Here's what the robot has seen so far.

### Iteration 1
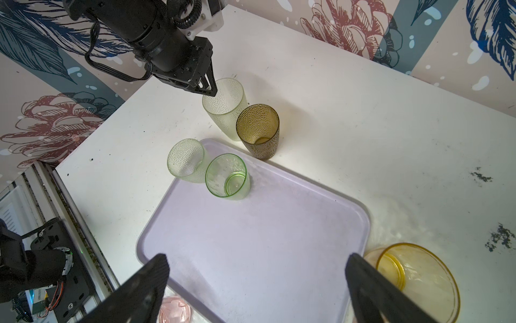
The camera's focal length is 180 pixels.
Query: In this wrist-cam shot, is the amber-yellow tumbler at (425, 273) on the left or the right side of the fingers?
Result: Pretty sure it's right.

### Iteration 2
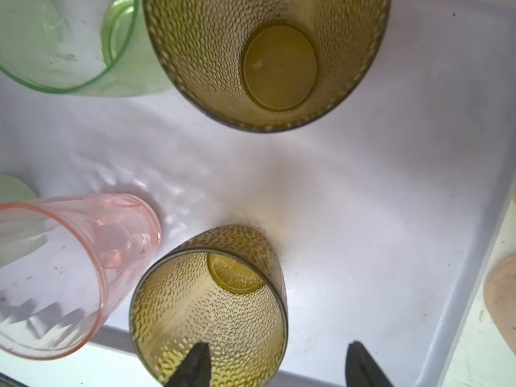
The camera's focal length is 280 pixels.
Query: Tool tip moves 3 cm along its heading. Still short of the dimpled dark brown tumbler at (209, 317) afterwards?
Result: yes
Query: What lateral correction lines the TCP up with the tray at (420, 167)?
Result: Best guess: 9.5 cm right.
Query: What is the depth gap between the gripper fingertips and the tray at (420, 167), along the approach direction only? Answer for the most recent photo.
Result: Close to 10.9 cm.
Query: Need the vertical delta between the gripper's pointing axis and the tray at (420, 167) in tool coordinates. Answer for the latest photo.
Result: Offset is 2.0 cm up.
